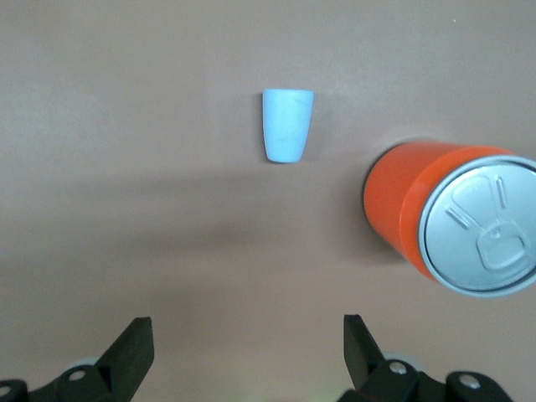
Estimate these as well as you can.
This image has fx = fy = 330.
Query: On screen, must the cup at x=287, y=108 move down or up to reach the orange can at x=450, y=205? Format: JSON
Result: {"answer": "down"}
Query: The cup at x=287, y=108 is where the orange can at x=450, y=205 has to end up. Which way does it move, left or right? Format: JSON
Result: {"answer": "left"}
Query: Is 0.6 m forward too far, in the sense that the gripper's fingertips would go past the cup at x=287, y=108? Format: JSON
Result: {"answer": true}
